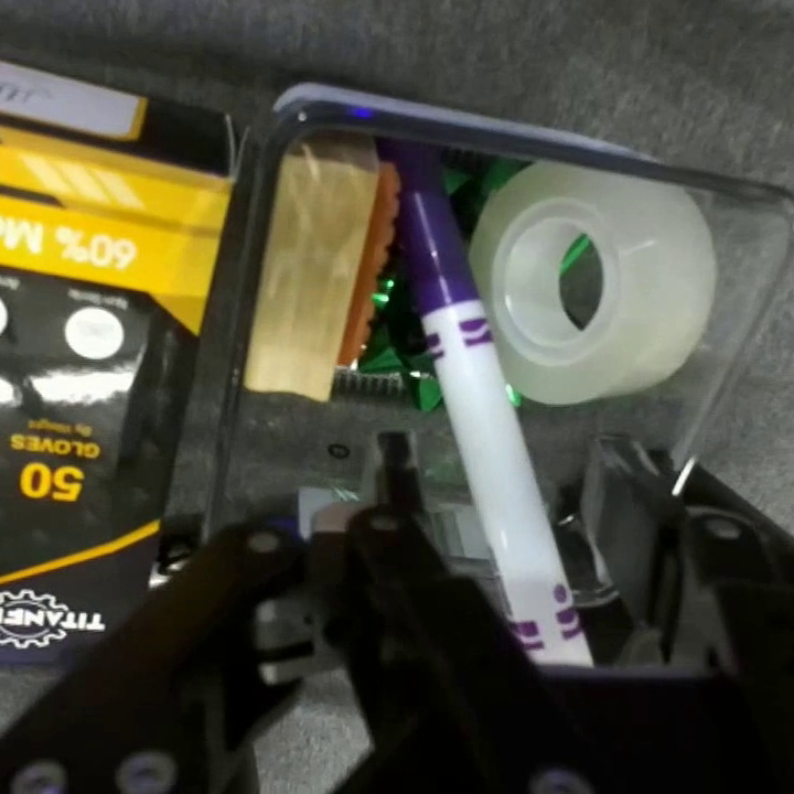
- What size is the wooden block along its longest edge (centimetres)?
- approx. 5 centimeters
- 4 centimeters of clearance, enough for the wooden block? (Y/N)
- Y
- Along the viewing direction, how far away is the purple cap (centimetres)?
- approx. 18 centimeters
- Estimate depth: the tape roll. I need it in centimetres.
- approx. 18 centimeters
